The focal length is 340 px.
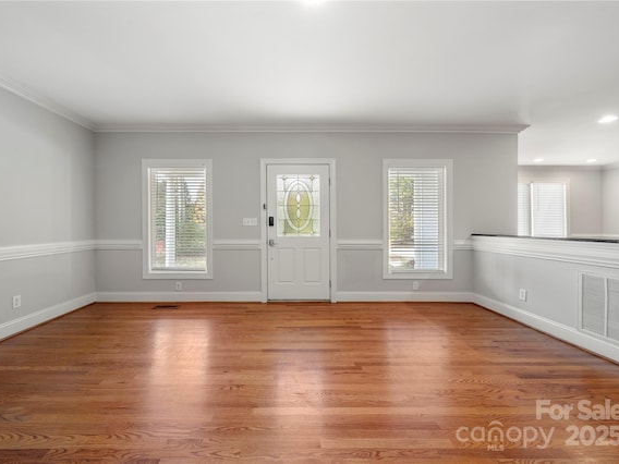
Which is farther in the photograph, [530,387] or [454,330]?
[454,330]

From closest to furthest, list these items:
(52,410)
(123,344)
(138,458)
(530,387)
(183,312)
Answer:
1. (138,458)
2. (52,410)
3. (530,387)
4. (123,344)
5. (183,312)

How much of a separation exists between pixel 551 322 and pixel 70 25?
17.0 feet

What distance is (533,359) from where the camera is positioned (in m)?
2.97

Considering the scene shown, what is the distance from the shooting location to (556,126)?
526 centimetres

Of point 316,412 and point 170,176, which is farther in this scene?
point 170,176

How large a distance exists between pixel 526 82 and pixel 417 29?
1.74 m

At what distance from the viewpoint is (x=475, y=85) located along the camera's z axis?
365 cm

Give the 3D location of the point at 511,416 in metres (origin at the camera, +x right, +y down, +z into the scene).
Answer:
(1.23, 1.12, 2.08)

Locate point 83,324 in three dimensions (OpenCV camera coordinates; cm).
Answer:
(-270, 110, 392)

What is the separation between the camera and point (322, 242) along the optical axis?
5121 millimetres

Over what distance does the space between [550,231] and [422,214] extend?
17.8ft

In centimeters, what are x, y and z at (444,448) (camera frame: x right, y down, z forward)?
(71, 114, 179)

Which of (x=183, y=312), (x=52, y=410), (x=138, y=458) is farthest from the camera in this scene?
(x=183, y=312)

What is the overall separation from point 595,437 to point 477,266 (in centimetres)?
338

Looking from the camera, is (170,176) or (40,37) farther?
(170,176)

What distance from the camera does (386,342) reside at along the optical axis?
3363 millimetres

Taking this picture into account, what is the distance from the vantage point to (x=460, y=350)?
318 cm

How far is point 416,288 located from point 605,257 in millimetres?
2410

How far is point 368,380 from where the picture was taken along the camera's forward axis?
2520 mm

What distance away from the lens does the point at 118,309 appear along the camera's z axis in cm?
458

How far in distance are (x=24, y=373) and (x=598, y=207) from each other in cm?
1144

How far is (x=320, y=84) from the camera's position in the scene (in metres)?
3.54
